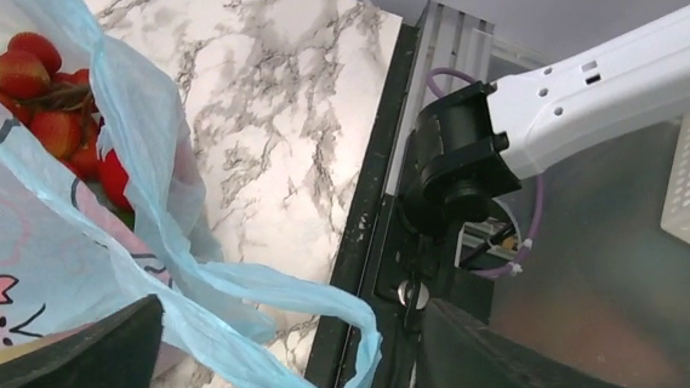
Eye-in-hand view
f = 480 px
1. From this photo, how wide is the orange-yellow fruit @ column 16, row 70?
around 35 millimeters
2. Can you tell how far the orange-yellow fruit @ column 16, row 70 is from the camera?
around 354 millimeters
